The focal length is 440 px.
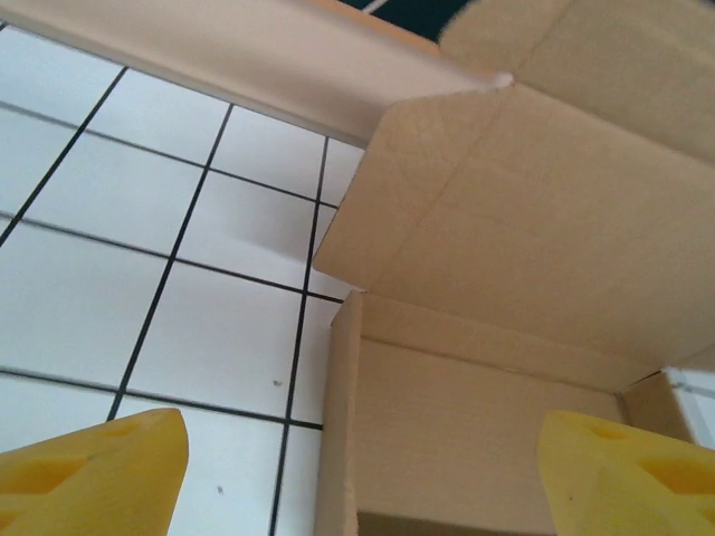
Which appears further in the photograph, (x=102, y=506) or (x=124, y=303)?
(x=124, y=303)

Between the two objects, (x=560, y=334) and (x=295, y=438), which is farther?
(x=560, y=334)

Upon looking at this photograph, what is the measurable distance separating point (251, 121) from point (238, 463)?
0.316 metres

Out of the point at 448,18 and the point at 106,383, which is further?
the point at 448,18

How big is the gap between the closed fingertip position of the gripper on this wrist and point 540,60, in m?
0.153

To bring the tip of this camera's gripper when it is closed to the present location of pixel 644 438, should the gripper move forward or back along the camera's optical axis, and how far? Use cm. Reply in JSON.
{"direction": "back", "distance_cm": 1.8}

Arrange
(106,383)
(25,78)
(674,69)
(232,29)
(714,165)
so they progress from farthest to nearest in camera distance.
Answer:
(232,29), (25,78), (106,383), (714,165), (674,69)

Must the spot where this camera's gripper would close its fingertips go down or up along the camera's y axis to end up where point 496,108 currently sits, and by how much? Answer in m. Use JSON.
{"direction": "up", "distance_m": 0.102}

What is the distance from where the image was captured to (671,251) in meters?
0.254

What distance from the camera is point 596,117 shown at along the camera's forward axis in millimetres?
189

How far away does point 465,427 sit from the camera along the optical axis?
1.066ft

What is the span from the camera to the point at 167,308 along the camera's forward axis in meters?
0.293

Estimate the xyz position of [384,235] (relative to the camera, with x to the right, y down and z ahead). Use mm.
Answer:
(16, -20, 245)

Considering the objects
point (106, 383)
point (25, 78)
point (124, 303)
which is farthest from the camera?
point (25, 78)

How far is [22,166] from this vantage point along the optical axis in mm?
313

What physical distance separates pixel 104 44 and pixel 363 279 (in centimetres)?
36.4

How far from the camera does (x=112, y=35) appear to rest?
1.396 feet

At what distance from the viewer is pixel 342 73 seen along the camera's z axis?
450 mm

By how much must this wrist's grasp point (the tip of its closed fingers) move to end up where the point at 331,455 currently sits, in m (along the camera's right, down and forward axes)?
(-0.015, 0.073, 0.162)

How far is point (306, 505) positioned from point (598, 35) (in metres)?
0.270

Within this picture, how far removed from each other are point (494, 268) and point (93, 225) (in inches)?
10.76

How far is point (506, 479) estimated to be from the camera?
0.313 meters

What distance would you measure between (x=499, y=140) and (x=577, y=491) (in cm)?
15.6

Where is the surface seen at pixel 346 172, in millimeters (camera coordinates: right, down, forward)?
(-8, -98, 441)

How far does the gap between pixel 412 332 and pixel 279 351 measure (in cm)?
9.7

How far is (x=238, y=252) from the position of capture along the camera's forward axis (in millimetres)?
339

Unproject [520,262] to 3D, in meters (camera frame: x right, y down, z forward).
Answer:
(0.099, -0.005, 0.265)
